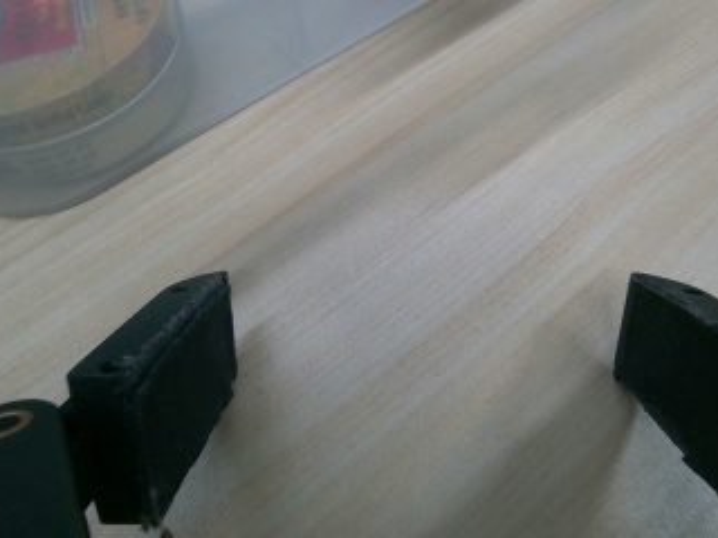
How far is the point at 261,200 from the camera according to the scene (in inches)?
4.94

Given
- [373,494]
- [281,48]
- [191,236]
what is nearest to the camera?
[373,494]

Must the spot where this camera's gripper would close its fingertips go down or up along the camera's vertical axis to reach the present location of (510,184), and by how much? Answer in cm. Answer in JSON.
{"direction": "up", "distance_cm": 2.9}

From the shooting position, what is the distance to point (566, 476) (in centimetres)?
9.4

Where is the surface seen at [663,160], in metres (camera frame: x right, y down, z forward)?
(0.082, -0.029, 0.126)

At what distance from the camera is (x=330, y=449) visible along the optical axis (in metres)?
0.099

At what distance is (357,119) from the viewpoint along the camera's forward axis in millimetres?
136

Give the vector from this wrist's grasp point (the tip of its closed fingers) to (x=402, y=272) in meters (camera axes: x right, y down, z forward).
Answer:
(-0.005, -0.007, 0.002)

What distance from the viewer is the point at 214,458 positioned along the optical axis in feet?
0.325

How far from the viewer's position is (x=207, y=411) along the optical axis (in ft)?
0.263

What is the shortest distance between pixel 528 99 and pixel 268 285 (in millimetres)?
90

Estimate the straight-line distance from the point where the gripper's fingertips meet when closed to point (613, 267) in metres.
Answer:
0.046

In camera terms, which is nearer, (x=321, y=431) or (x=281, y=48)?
(x=321, y=431)

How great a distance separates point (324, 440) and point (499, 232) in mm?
64

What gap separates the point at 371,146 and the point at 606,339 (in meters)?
0.076

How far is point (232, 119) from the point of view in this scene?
0.138 metres

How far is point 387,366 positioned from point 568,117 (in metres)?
0.088

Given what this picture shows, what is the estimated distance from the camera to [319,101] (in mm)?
140

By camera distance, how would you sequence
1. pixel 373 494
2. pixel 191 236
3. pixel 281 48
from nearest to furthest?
pixel 373 494
pixel 191 236
pixel 281 48

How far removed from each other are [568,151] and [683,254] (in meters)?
0.039

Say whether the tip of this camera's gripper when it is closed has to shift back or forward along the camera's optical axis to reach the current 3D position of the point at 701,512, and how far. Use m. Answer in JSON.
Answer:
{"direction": "back", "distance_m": 0.023}

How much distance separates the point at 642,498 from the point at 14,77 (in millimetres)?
158

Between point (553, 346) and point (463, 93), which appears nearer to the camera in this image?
point (553, 346)

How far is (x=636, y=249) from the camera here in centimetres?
11.5

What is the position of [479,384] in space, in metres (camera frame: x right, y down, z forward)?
(0.026, 0.025, 0.103)

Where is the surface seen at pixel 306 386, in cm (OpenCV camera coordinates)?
(-1.1, 2.5, 10.4)

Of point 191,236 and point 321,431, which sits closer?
point 321,431
